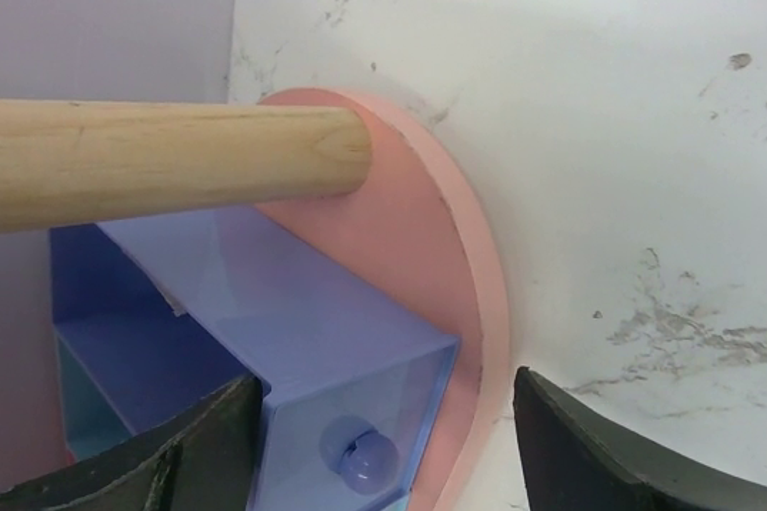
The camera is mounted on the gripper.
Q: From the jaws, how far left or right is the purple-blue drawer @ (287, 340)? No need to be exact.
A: 3 cm left
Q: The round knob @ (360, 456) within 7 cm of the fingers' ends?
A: Yes
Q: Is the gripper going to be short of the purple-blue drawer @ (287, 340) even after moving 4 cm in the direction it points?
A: No
